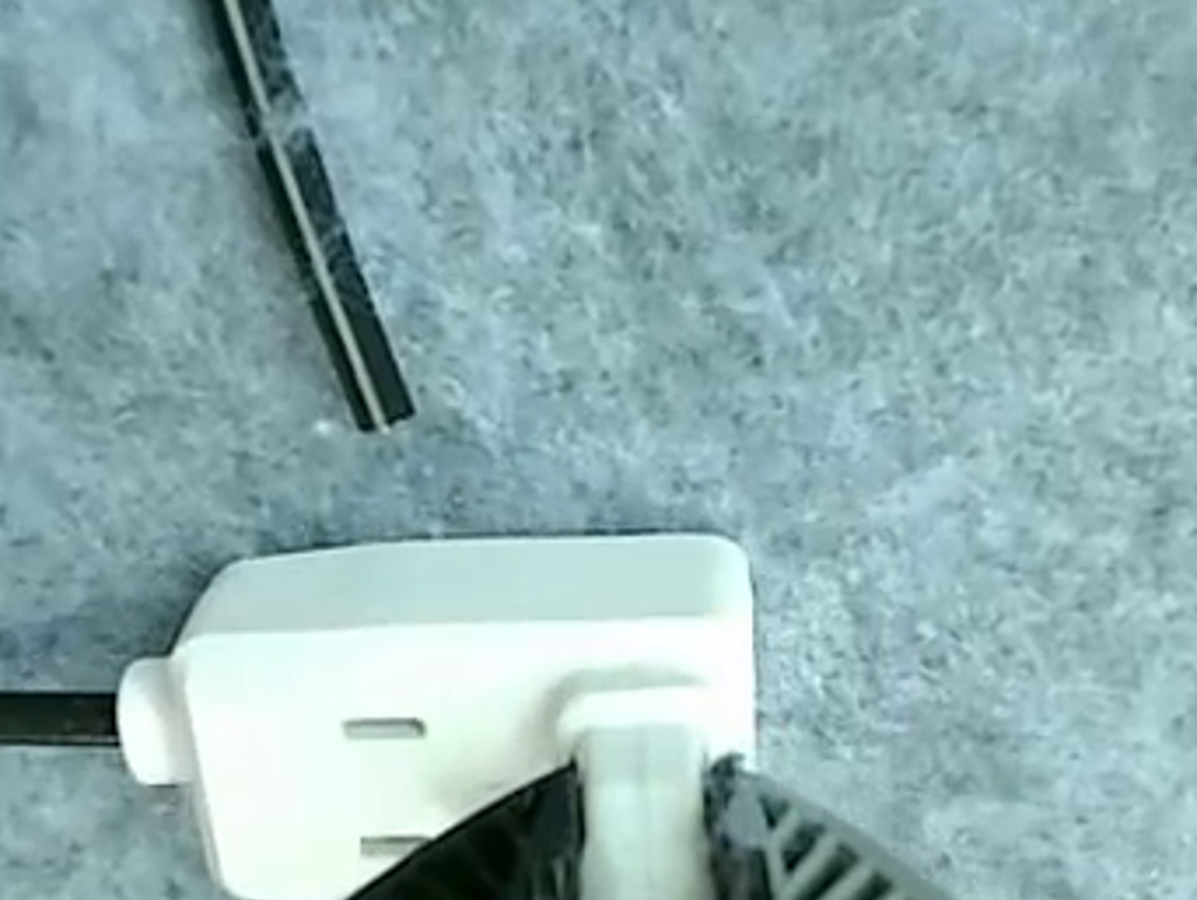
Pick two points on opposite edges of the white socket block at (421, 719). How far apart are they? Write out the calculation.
Real span ≈ 5.7 cm
Endpoints: (125, 752), (755, 682)
Span in the image = √((755 − 125)² + (752 − 682)²) = 634 px
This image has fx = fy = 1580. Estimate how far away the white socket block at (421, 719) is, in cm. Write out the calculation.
Depth = focal length × real span ÷ span in the image = 1580 × 5.7 ÷ 634 = 14.2 cm
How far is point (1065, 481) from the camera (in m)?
0.141
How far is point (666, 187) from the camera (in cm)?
13.0
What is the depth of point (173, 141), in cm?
12.9
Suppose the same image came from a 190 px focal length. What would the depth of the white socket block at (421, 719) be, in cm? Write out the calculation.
Depth = focal length × real span ÷ span in the image = 190 × 5.7 ÷ 634 = 1.7 cm
